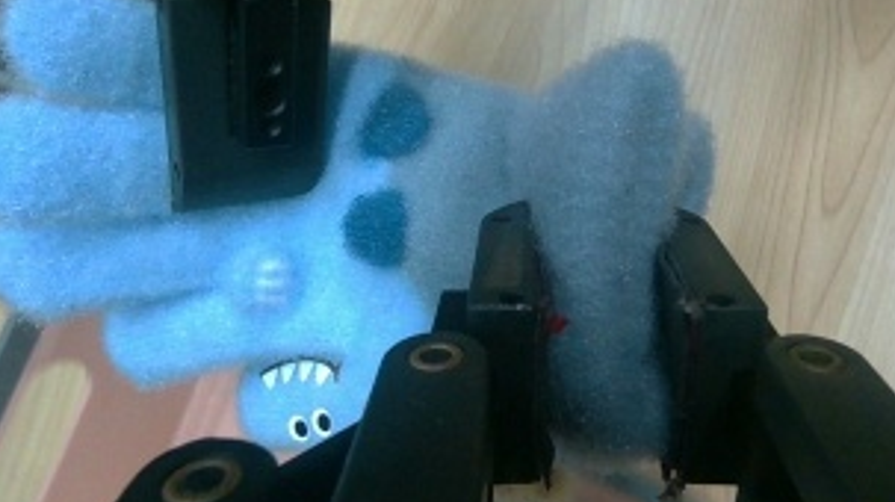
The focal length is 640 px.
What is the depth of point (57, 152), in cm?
9.8
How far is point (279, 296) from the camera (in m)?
0.12
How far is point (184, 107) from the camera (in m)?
0.10
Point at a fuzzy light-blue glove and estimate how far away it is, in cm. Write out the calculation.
Position in the image: (279, 287)
Edges: (294, 443), (346, 48)
Size in the image = sqrt((346 - 294)^2 + (443 - 48)^2) = 398 px
Actual size ≈ 7.9 cm
Depth = focal length * actual size / size in the image = 640 * 7.9 / 398 = 12.7 cm
